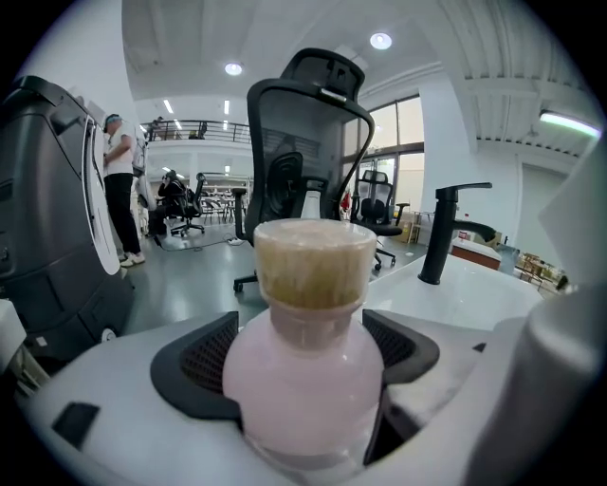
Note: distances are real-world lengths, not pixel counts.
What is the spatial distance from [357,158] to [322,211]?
11.28 inches

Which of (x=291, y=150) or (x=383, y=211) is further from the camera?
(x=383, y=211)

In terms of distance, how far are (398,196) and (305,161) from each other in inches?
167.95

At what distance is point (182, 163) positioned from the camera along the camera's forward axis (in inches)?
143.83

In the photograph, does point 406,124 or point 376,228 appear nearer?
point 376,228

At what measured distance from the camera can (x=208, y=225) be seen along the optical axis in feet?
10.249

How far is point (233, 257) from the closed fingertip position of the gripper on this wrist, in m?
1.573

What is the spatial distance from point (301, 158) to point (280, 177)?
111 millimetres

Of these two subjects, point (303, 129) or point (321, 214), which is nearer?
point (303, 129)

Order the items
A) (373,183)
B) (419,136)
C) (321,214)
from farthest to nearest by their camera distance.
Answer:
(419,136)
(373,183)
(321,214)

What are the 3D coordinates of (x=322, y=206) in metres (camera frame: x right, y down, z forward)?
(0.084, -0.147, 0.568)

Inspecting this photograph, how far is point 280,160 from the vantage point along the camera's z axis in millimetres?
487

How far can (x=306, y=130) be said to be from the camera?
433 mm

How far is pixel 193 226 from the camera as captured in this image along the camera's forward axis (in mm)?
2385

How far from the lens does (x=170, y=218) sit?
2.252m

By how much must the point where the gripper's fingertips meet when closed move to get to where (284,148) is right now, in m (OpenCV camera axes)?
(-0.073, -0.393, 0.351)

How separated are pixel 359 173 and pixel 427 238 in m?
3.202

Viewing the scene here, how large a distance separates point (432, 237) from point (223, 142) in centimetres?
587.1

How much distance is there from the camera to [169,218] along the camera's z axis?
7.248 ft

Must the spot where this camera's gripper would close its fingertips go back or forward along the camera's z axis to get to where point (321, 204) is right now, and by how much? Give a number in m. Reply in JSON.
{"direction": "forward", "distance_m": 0.451}

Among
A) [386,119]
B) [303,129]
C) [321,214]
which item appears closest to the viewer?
[303,129]

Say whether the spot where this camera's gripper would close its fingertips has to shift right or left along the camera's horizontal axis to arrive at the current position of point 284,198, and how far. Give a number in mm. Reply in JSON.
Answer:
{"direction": "left", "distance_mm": 82}

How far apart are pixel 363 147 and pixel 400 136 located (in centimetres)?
454.2

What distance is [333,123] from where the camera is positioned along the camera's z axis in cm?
43.2

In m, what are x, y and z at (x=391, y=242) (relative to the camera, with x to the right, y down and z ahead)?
(1.854, -0.002, 2.709)

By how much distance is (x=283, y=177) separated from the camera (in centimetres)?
52.8

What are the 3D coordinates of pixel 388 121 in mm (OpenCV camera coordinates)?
(2707, -3799, 3303)
